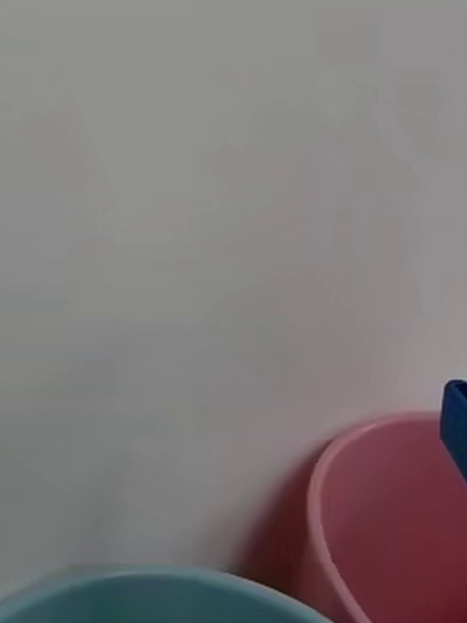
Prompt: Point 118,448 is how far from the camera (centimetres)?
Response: 25cm, roughly.

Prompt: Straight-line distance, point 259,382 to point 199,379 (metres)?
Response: ~0.03m

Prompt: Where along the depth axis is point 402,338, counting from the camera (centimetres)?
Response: Approximately 34cm.

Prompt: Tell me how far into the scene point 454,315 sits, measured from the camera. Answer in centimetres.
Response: It's 37cm away.

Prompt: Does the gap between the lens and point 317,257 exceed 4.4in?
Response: yes

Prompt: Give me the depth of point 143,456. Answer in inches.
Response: Around 10in.

